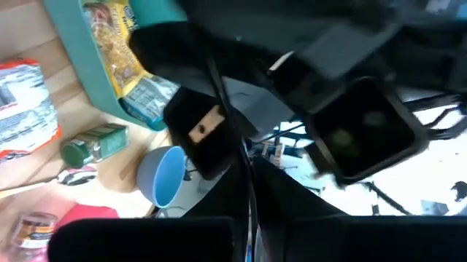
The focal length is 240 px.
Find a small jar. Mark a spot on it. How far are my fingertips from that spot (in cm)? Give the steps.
Where the fingertips would meet: pixel (255, 170), depth ~ 10.9 cm
Small jar: pixel (101, 142), depth ~ 38.0 cm
Forward = object depth - fingertip depth = 38.0 - 10.9 = 27.1 cm
Right of the fingertips ~ -22.0 cm
Down from the fingertips ~ 0.2 cm
Total distance = sqrt(forward**2 + right**2 + down**2) = sqrt(27.1**2 + (-22.0)**2 + 0.2**2) = 34.9 cm
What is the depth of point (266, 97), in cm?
10.3
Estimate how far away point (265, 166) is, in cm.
9.6
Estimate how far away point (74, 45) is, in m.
0.318
